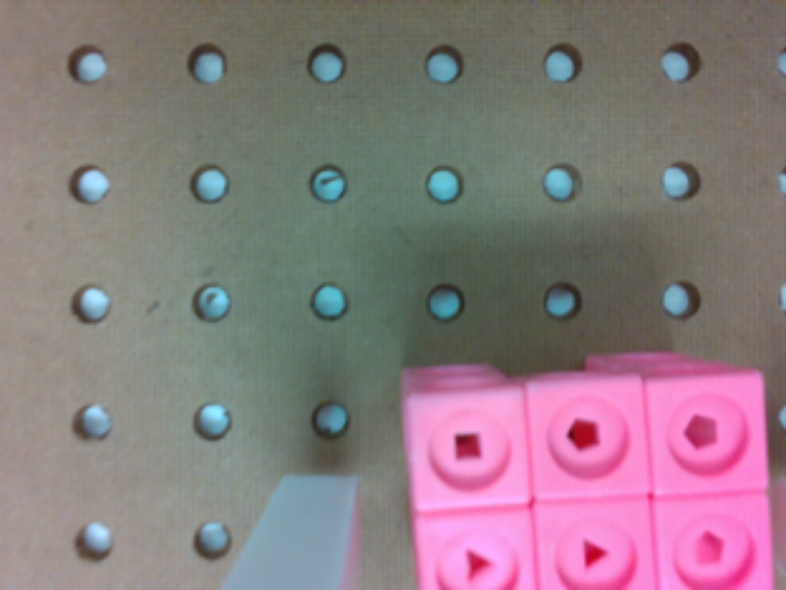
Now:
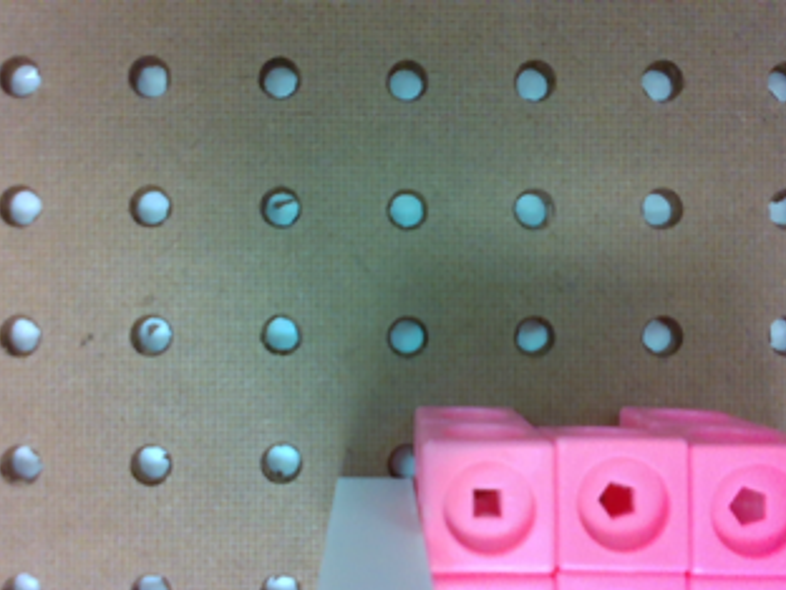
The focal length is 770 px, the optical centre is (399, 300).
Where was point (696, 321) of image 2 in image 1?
[713, 285]
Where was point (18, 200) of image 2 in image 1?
[88, 179]
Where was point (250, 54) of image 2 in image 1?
[300, 41]
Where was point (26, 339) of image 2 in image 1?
[97, 307]
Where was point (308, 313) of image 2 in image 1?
[354, 282]
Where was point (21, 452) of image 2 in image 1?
[92, 411]
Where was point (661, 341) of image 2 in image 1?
[680, 305]
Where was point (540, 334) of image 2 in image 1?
[568, 299]
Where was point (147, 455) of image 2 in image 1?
[208, 412]
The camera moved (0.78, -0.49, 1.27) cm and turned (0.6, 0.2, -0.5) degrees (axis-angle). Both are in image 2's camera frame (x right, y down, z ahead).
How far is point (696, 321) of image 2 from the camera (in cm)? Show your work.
Match in image 1: (713, 285)
Lens distortion: small
Without the rotation = (713, 285) rotated by (-0.6, -0.2, 0.5) degrees = (710, 296)
Disparity in y = 296 - 321 = -25 px
Pixels from centre = 296 - 300 = -4 px
Depth = (focal length * move down - pixels from centre * move ahead) / disparity = (770 * (-0.49) - (-4) * 1.27) / (-25) = (-377.3 - (-5.08)) / (-25) = -372.22 / (-25) = 14.9 cm
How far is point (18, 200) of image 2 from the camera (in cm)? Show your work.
Match in image 1: (88, 179)
Lens distortion: small
Without the rotation = (88, 179) rotated by (-0.6, -0.2, 0.5) degrees = (86, 184)
Disparity in x = 86 - 18 = 68 px
Pixels from centre = 86 - 399 = -313 px
Depth = (focal length * move right - pixels from centre * move ahead) / disparity = (770 * 0.78 - (-313) * 1.27) / 68 = (600.6 - (-397.51)) / 68 = 998.11 / 68 = 14.7 cm
